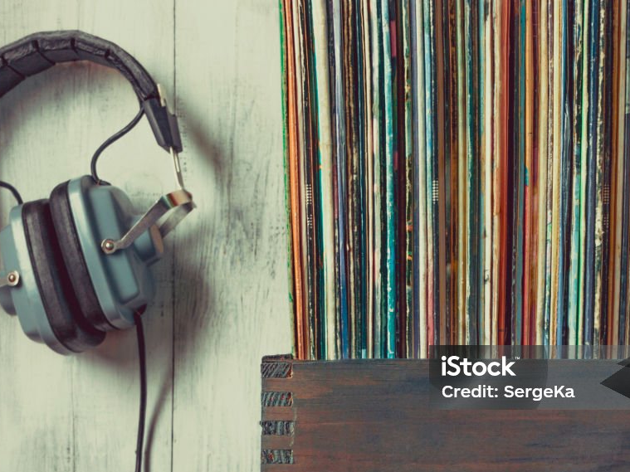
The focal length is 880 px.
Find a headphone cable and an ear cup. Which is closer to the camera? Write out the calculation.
Headphone cable: at (142, 392), depth ≈ 61.6 cm
Ear cup: at (56, 280), depth ≈ 55.9 cm
Compare the depths: 55.9 < 61.6
Closer to the camera: ear cup
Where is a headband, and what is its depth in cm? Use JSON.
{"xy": [12, 76], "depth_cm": 60.5}
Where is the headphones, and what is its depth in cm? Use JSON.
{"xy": [76, 219], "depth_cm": 56.1}
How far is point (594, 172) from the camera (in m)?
0.47
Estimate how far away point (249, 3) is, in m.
0.62
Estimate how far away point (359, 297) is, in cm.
47.2
